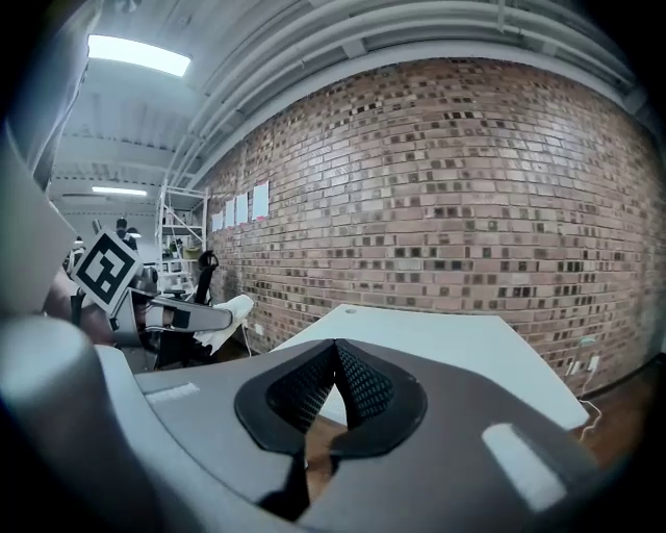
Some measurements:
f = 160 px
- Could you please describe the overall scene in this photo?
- The view is from a gripper with dark, textured fingers, facing a white table in front of a large brick wall. To the left, another gripper-like device with a black-and-white square marker holds something white and soft-looking. Behind it are white metal shelving or scaffolding, papers on the wall, and a ceiling with pipes and bright lights.
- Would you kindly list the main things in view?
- Gripper fingers, white table, brick wall, square marker, wall papers, ceiling lights, pipes, cables
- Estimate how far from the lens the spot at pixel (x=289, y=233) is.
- 103.8 cm
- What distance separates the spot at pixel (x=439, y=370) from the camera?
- 6.0 cm
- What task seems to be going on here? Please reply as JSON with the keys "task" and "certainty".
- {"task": "handling a white, soft-looking item with a second gripper-like device near a table", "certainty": "low"}
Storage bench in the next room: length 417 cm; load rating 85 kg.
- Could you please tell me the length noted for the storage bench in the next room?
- The storage bench's noted length is 417 cm.
